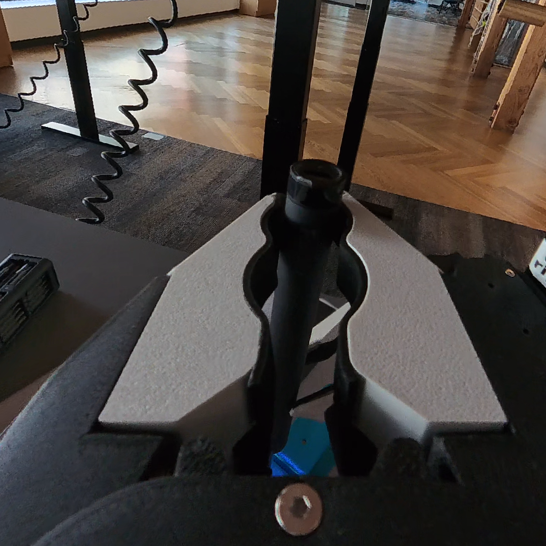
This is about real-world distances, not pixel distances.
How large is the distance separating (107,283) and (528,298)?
0.38m

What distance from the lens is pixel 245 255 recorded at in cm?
10.3

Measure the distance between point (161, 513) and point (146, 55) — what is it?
0.80 m

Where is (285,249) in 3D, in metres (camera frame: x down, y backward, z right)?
(-0.009, -0.126, 0.005)

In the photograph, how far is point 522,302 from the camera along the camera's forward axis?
0.21 metres

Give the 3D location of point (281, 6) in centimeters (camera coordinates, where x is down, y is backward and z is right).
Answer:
(-43.7, -60.0, 1.5)

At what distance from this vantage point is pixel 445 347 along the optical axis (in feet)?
0.25

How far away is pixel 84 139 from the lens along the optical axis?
7.375ft

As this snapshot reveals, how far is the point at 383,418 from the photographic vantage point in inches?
2.76

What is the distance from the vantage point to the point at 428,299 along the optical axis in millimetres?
85

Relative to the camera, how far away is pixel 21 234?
474 mm

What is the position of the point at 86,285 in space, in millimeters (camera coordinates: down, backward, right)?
(7, -418, -183)

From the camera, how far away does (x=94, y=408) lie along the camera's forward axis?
73 mm

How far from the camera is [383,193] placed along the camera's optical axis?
2070 millimetres
